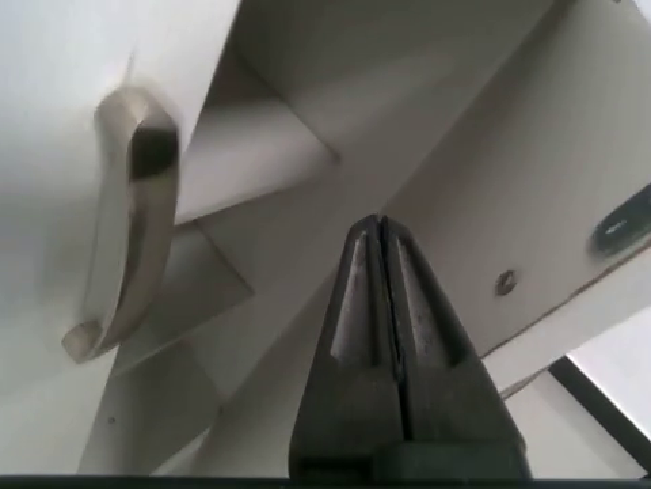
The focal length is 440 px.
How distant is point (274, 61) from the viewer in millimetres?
389

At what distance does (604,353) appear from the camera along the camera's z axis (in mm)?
888

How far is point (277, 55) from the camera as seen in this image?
15.14 inches

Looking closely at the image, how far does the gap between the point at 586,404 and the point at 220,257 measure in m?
0.855

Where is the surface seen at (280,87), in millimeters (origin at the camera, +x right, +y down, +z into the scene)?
(-41, -140, 397)

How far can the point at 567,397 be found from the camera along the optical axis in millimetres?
955

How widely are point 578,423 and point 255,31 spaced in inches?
38.97

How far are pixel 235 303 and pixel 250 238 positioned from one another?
0.087 m

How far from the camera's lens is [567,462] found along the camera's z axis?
0.868m

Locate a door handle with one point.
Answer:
[128, 216]

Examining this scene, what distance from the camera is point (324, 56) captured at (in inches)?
14.30

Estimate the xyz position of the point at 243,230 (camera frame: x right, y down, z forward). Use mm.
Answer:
(-96, -16, 518)

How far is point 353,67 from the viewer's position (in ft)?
1.165

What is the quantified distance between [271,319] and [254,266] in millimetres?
67

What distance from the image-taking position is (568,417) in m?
0.925
